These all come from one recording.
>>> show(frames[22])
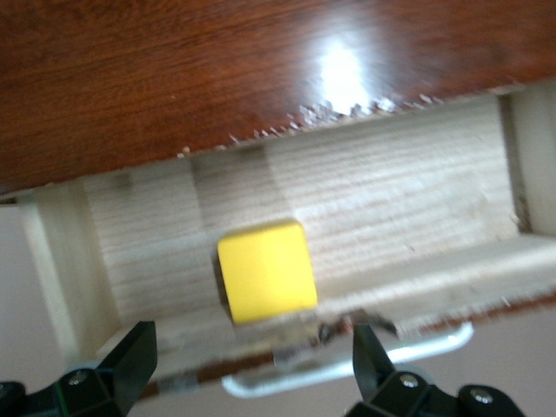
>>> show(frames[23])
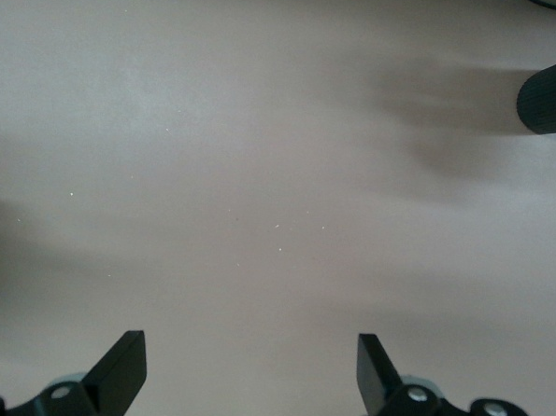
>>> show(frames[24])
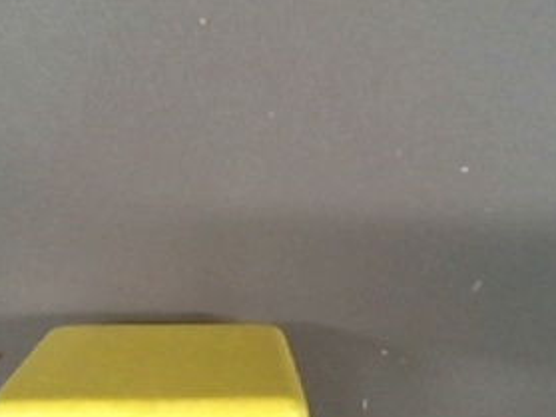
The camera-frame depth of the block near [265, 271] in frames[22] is 7.4 in.
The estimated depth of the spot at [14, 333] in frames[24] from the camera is 7.0 in.
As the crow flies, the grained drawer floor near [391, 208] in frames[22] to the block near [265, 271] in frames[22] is 4.2 in.
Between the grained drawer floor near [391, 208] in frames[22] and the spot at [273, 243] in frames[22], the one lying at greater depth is the grained drawer floor near [391, 208] in frames[22].
